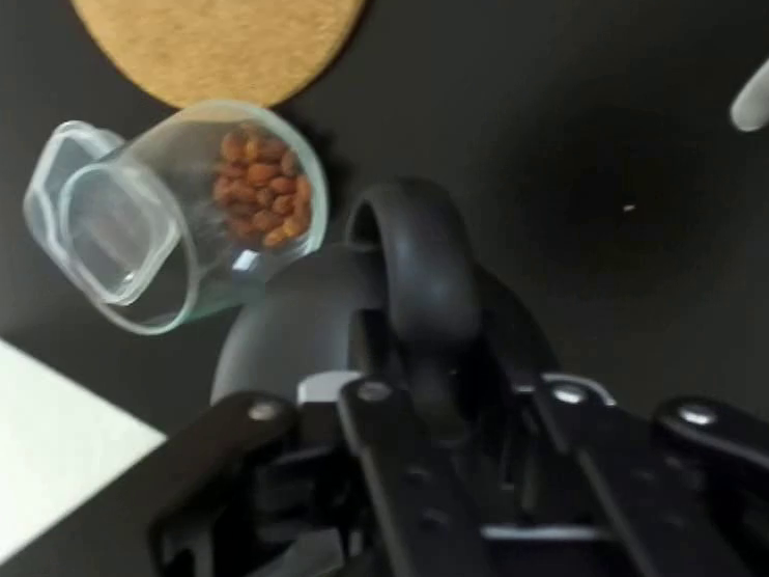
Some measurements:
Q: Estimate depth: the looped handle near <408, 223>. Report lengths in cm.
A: Roughly 15.8 cm.
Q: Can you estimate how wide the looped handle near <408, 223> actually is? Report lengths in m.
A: 0.019 m wide.
